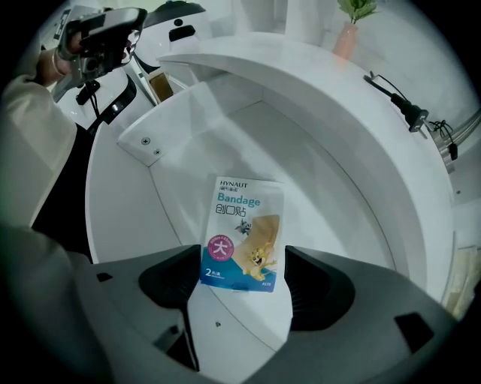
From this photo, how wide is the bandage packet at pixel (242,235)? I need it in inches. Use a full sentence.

The physical width of the bandage packet at pixel (242,235) comes out to 3.5 inches.

